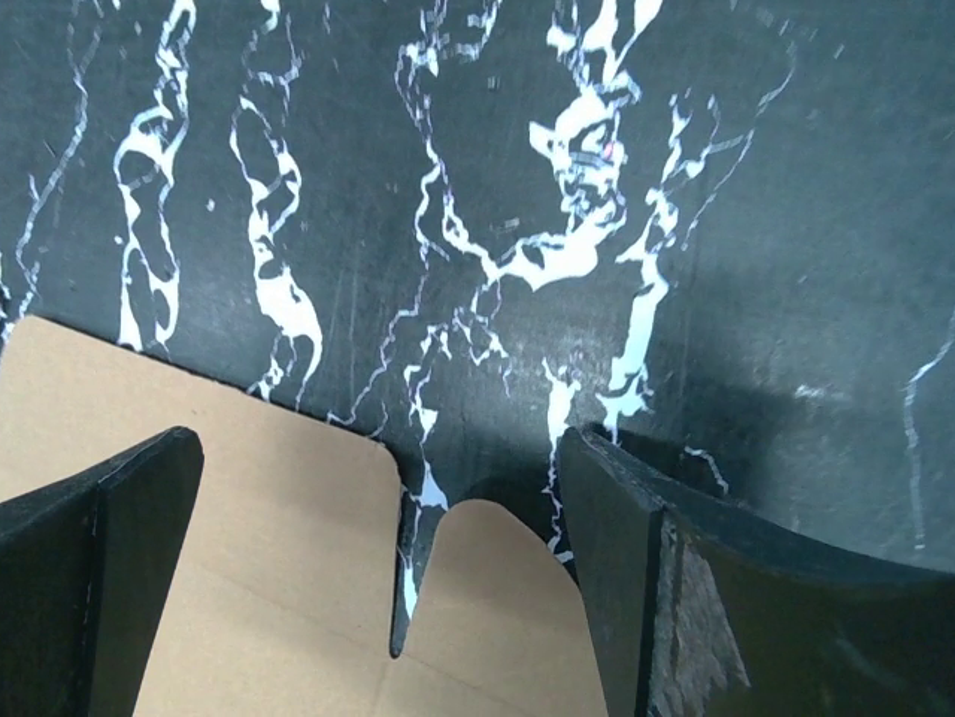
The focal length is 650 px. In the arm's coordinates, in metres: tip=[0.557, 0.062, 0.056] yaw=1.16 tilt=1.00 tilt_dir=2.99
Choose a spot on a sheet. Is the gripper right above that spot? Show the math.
Sheet: at (252, 568)
Where the gripper would land: (423, 436)
Gap right in the picture ≈ -0.057 m
Gap up in the picture ≈ -0.041 m
Picture right, in the arm's axes = (cos(yaw), sin(yaw)) = (cos(1.16), sin(1.16)) = (0.399, 0.917)
Picture up, in the arm's axes = (-sin(yaw), cos(yaw)) = (-0.917, 0.399)
Move = gap right · picture right + gap up · picture up = -0.057 · (0.399, 0.917) + (-0.041) · (-0.917, 0.399) = (0.015, -0.069) m
Goal = tip + move = (0.557, 0.062) + (0.015, -0.069) = (0.572, -0.007) m
Length of the move = √(0.015² + (-0.069)²) = 0.071 m
Lined up (within 0.02 m)? 0.071 ≥ 0.02, so no
